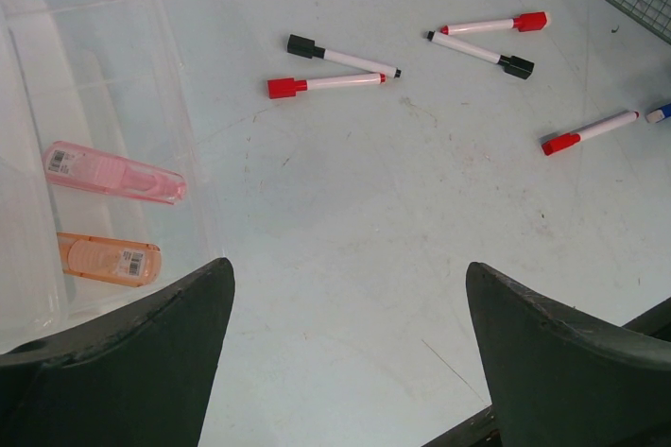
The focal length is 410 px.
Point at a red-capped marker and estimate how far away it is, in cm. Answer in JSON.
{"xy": [571, 139], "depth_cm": 37.1}
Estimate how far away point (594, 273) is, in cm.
36.4
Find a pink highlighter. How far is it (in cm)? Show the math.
Pixel: (80, 167)
Edges: (110, 194), (118, 156)
Apparent span = sqrt((118 - 110)^2 + (194 - 156)^2) = 39 px
Actual span: about 2.5 cm
Distance = focal length * actual span / apparent span = 410 * 2.5 / 39 = 26.3 cm
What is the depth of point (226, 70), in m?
0.360
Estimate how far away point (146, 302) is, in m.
0.101
